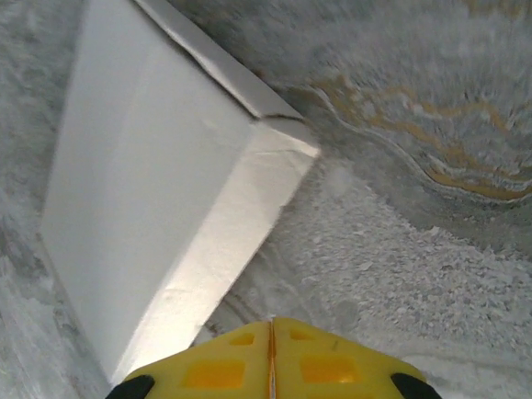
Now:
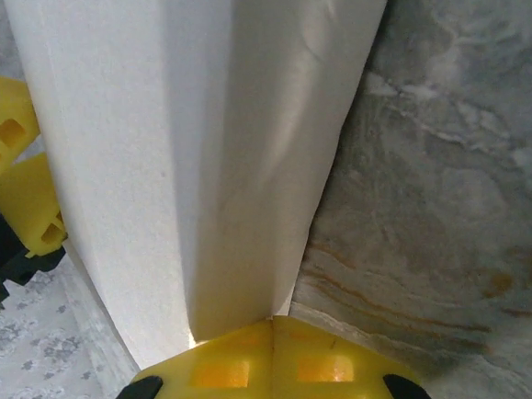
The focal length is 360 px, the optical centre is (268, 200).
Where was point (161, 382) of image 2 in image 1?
on the gripper
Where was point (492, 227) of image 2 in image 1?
out of view
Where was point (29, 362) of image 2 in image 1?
out of view
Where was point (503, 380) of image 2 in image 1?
out of view
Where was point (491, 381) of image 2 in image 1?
out of view
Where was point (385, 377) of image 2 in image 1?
on the gripper
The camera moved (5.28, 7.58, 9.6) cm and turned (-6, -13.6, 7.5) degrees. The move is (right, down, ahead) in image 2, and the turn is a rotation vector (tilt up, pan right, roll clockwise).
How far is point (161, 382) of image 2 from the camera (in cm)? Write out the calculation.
Match in image 1: it moves with the camera, so can't triangulate
Depth ≈ 6.2 cm
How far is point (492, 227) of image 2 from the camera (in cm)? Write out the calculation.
Match in image 1: out of view, so can't triangulate
Depth ≈ 5.2 cm
